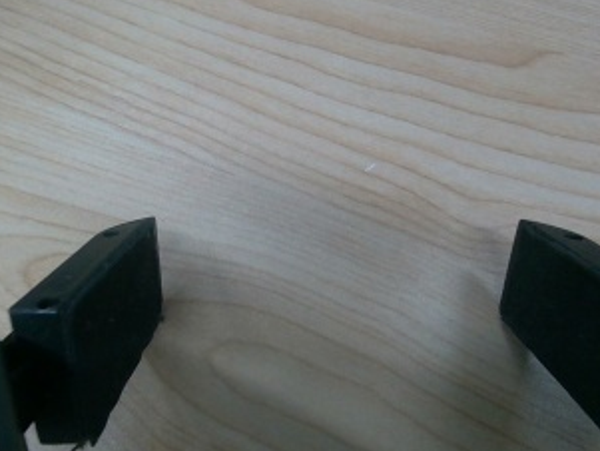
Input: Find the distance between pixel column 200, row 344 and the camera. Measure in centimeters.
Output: 9.8 centimeters.
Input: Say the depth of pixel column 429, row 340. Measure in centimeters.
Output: 9.9 centimeters.
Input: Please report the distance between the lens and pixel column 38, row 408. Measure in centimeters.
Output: 6.2 centimeters.
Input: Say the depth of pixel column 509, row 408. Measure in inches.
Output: 3.7 inches.
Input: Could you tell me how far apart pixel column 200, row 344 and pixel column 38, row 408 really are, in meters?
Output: 0.039 meters.
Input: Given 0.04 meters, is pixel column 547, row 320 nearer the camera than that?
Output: No.
